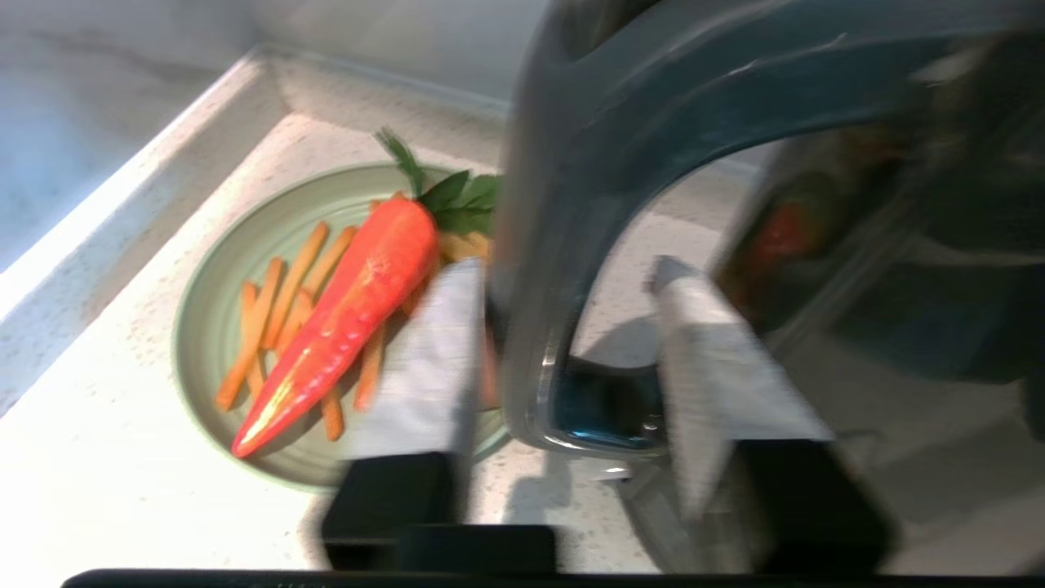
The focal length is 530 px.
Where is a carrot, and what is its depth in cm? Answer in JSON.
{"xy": [386, 260], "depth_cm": 26.7}
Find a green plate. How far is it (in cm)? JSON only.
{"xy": [331, 197], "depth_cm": 33.1}
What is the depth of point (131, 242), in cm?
30.7
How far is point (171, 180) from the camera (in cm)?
32.0
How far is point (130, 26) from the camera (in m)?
0.285
